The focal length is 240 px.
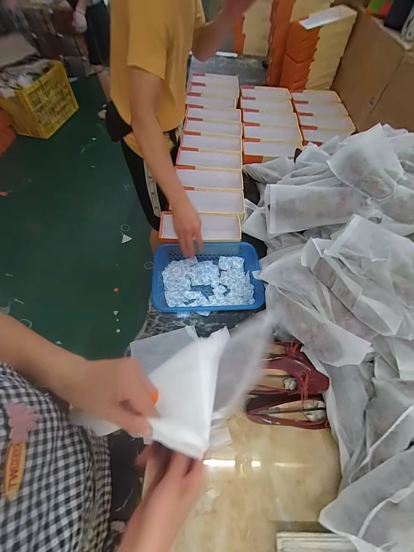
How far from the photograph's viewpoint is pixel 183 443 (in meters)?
0.268

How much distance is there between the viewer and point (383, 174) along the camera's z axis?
0.600m

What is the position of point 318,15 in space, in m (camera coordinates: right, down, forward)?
(0.504, -1.172, 1.083)

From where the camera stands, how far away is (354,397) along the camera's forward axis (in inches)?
21.80

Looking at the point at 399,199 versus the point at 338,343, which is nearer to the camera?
the point at 338,343

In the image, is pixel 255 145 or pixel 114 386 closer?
pixel 114 386

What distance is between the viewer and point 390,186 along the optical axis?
23.08 inches

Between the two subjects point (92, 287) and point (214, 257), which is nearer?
point (214, 257)

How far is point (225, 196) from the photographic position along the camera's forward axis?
0.955m

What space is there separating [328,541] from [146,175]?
1.235 metres

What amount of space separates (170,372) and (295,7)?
5.676 ft

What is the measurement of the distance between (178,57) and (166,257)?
54.7cm

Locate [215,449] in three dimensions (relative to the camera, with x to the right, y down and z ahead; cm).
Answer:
(2.1, 41.4, 57.5)

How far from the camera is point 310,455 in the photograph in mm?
567

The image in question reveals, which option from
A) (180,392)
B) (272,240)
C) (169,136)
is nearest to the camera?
(180,392)

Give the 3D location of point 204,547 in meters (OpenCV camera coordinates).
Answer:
(-0.004, 0.547, 0.486)

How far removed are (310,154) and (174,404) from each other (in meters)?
0.935

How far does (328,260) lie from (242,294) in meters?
0.284

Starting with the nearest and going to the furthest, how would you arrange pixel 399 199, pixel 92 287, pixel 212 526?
pixel 212 526 → pixel 399 199 → pixel 92 287

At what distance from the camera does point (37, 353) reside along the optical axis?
0.322 metres

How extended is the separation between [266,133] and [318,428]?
3.902 ft

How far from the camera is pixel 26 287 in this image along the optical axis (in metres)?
2.172

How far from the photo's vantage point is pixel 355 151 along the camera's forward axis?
57.8 centimetres
